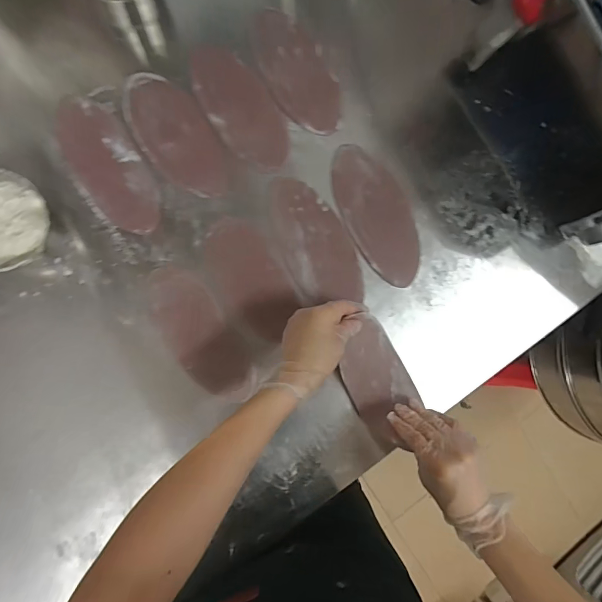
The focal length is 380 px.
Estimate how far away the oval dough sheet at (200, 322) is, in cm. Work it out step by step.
Edges: (159, 267), (244, 394)
Physical span ~ 19.8 cm
Apparent span = sqrt((244 - 159)**2 + (394 - 267)**2) = 153 px
Distance from the camera = focal length * physical span / apparent span = 380 * 19.8 / 153 = 49.2 cm
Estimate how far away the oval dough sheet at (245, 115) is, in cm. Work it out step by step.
Edges: (201, 47), (278, 167)
Physical span ~ 19.1 cm
Apparent span = sqrt((278 - 201)**2 + (167 - 47)**2) = 143 px
Distance from the camera = focal length * physical span / apparent span = 380 * 19.1 / 143 = 50.8 cm
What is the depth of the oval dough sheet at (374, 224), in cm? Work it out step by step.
Edges: (340, 145), (413, 282)
Physical span ~ 21.6 cm
Apparent span = sqrt((413 - 340)**2 + (282 - 145)**2) = 155 px
Distance from the camera = focal length * physical span / apparent span = 380 * 21.6 / 155 = 53.0 cm
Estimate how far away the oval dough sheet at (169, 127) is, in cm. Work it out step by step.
Edges: (137, 74), (215, 196)
Physical span ~ 18.9 cm
Apparent span = sqrt((215 - 137)**2 + (196 - 74)**2) = 145 px
Distance from the camera = focal length * physical span / apparent span = 380 * 18.9 / 145 = 49.5 cm
